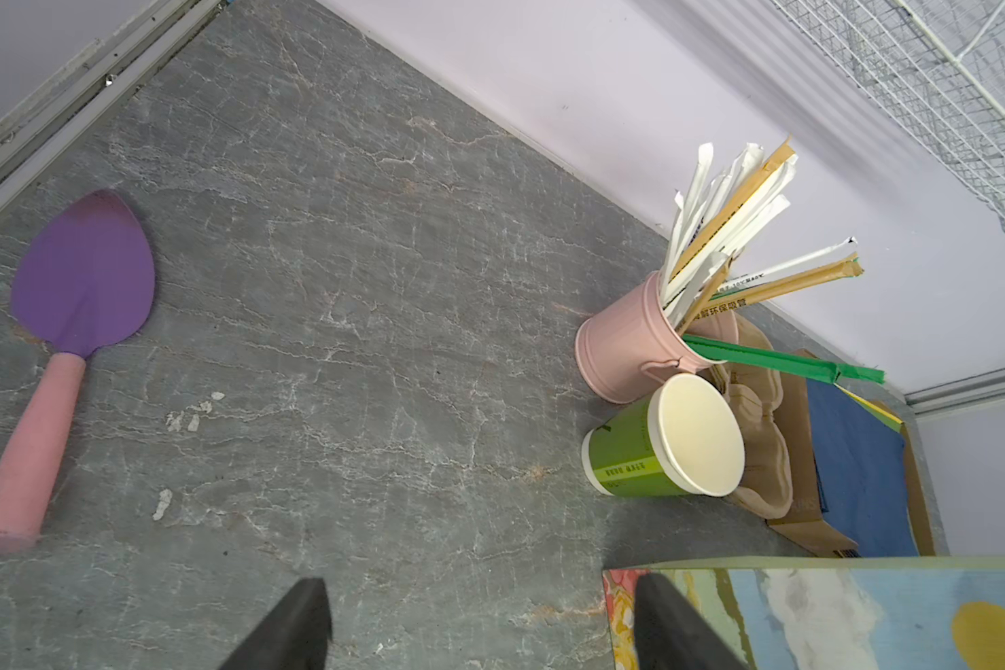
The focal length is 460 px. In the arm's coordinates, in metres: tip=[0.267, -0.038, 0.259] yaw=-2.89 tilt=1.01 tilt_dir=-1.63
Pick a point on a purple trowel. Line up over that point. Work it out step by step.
Purple trowel: pixel (82, 284)
Going straight down, the gripper lands at: (293, 602)
Offset right in the image ≈ -0.160 m
Offset up in the image ≈ 0.172 m
Image right, in the arm's axes = (cos(yaw), sin(yaw)) = (cos(-2.89), sin(-2.89)) = (-0.969, -0.249)
Image up, in the arm's axes = (-sin(yaw), cos(yaw)) = (0.249, -0.969)
Move = offset right * image right + offset up * image up = -0.160 * (-0.969, -0.249) + 0.172 * (0.249, -0.969) = (0.198, -0.127) m
Target = tip + move = (0.267, -0.038) + (0.198, -0.127) = (0.465, -0.165) m
Length of the move = sqrt(0.198^2 + (-0.127)^2) = 0.235 m
Lined up before the move (within 0.02 m)? 0.235 >= 0.02, so no
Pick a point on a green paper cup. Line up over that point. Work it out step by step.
Green paper cup: pixel (666, 448)
Going straight down, the gripper lands at: (293, 602)
Offset right in the image ≈ 0.225 m
Offset up in the image ≈ 0.091 m
Image right, in the arm's axes = (cos(yaw), sin(yaw)) = (cos(-2.89), sin(-2.89)) = (-0.969, -0.249)
Image up, in the arm's axes = (-sin(yaw), cos(yaw)) = (0.249, -0.969)
Move = offset right * image right + offset up * image up = 0.225 * (-0.969, -0.249) + 0.091 * (0.249, -0.969) = (-0.195, -0.144) m
Target = tip + move = (0.267, -0.038) + (-0.195, -0.144) = (0.072, -0.182) m
Length of the move = sqrt((-0.195)^2 + (-0.144)^2) = 0.242 m
Lined up before the move (within 0.02 m)? 0.242 >= 0.02, so no
